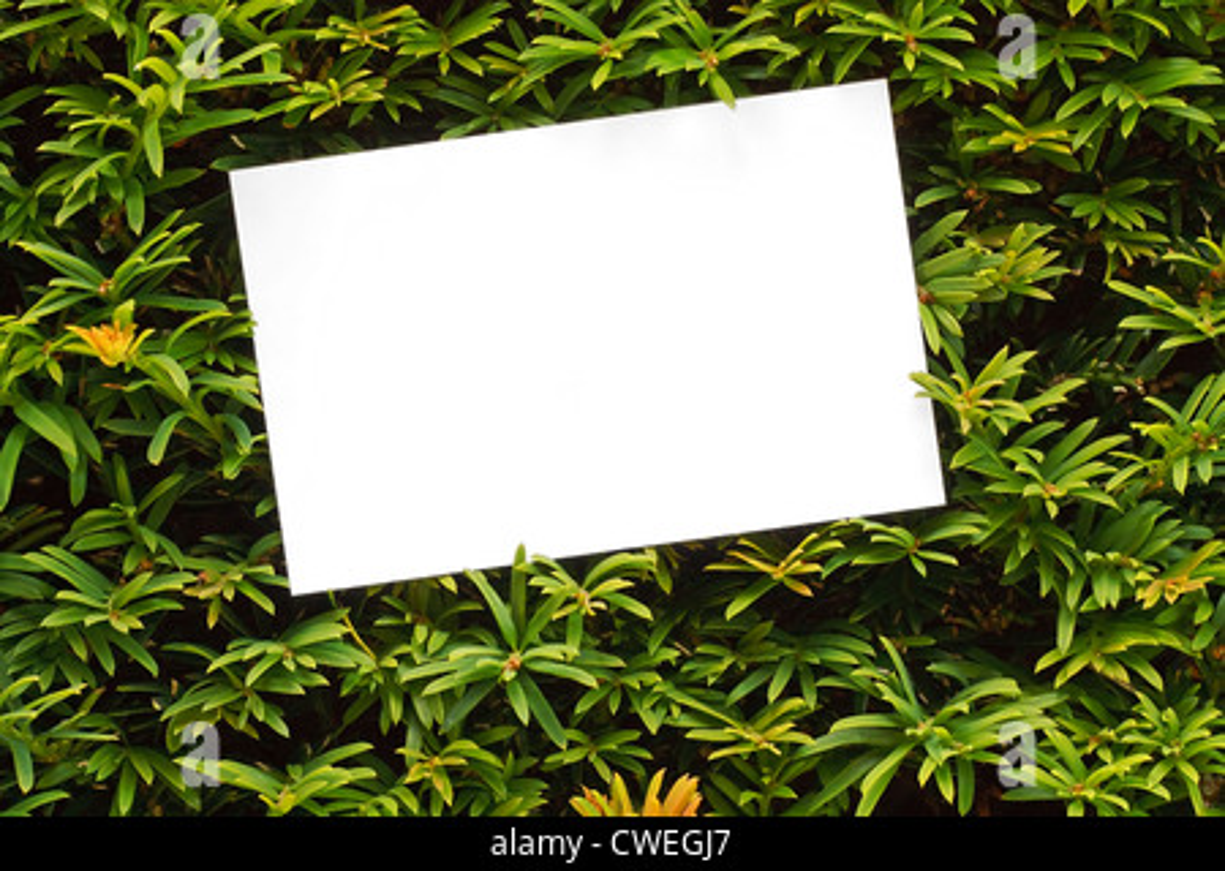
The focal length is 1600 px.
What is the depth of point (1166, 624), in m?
0.601
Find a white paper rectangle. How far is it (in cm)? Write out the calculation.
Position in the image: (586, 338)
Edge pixels: (265, 382), (913, 289)
Span in pixels = sqrt((913 - 265)^2 + (382 - 289)^2) = 655 px
Physical span ≈ 25.0 cm
Distance = focal length * physical span / span in pixels = 1600 * 25.0 / 655 = 61.1 cm
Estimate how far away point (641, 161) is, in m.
0.608
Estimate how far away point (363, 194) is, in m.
0.604
